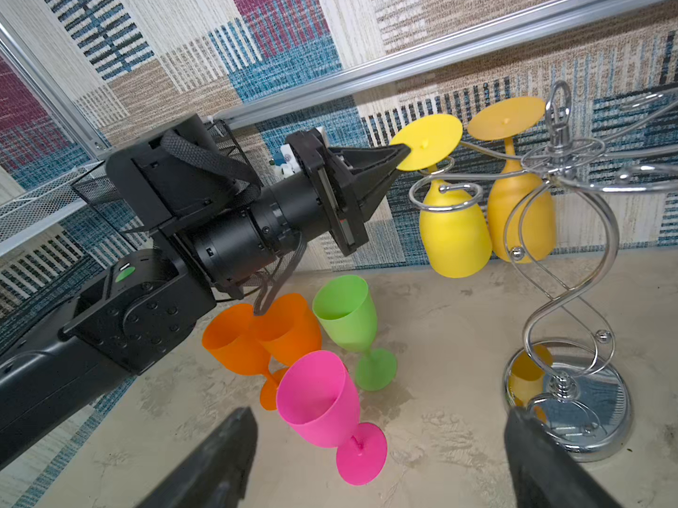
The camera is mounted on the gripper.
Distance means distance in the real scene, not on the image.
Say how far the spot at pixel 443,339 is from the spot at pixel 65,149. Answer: Around 892 millimeters.
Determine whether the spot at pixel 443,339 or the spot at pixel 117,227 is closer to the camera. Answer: The spot at pixel 443,339.
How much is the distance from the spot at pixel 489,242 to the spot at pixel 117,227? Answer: Around 878 millimeters.
